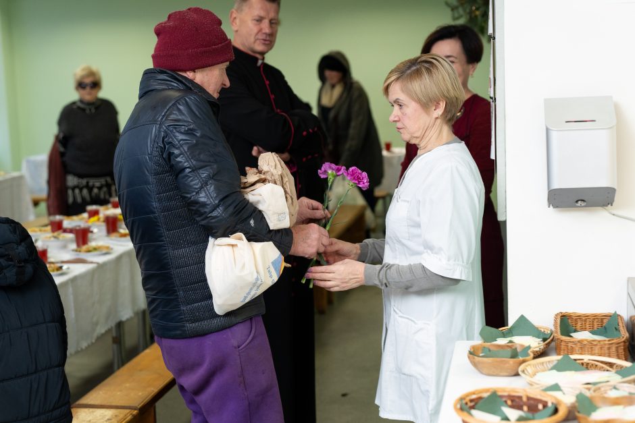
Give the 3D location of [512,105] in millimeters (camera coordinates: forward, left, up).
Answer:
(2012, -522, 284)

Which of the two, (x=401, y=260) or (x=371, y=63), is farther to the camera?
(x=371, y=63)

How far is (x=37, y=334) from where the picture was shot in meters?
2.24

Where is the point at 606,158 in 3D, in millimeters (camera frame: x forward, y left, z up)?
(1808, -697, 129)

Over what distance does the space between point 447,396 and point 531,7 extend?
41.6 inches

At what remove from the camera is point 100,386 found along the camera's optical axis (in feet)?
10.4

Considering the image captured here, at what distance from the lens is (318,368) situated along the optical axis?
472cm

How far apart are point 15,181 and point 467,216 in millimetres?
6612

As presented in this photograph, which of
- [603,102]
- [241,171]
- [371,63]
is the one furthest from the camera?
[371,63]

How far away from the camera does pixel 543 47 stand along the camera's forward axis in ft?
6.47

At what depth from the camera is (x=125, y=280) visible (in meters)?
4.09

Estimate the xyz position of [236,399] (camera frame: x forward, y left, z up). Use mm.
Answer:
(2111, 229, -530)

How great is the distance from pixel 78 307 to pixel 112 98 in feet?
27.1

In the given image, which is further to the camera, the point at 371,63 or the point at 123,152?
the point at 371,63

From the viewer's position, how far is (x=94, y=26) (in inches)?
443

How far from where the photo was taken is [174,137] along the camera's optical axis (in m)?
1.92

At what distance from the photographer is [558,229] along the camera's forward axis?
201 cm

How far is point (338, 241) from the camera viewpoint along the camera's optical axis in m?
2.47

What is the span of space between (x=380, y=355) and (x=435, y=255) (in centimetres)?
306

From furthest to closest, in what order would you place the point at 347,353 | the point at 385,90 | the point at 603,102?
the point at 347,353 > the point at 385,90 > the point at 603,102

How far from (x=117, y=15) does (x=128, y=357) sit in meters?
7.55

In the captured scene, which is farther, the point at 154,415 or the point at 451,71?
the point at 154,415

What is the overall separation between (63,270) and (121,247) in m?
0.68
